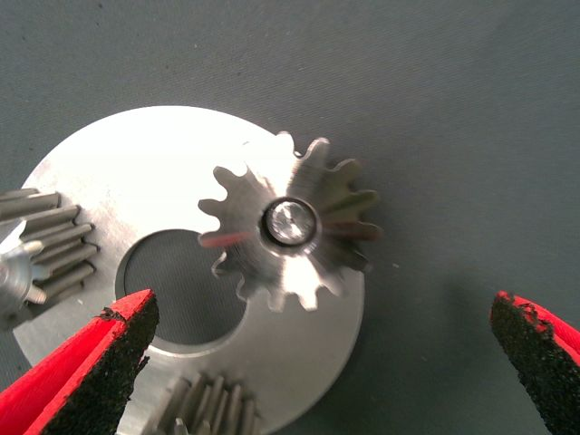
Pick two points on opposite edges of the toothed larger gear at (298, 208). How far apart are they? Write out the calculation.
Actual size ≈ 4.0 cm
Opposite edges: (241, 273), (339, 163)
Apparent size = √((339 − 241)² + (273 − 163)²) = 147 px
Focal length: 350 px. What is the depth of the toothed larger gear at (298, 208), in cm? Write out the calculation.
Depth = focal length × actual size ÷ apparent size = 350 × 4.0 ÷ 147 = 9.5 cm
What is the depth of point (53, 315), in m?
0.132
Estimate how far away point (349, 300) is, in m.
0.134
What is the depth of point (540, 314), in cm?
8.1
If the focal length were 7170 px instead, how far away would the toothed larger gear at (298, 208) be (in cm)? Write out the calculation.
Depth = focal length × actual size ÷ apparent size = 7170 × 4.0 ÷ 147 = 195.1 cm
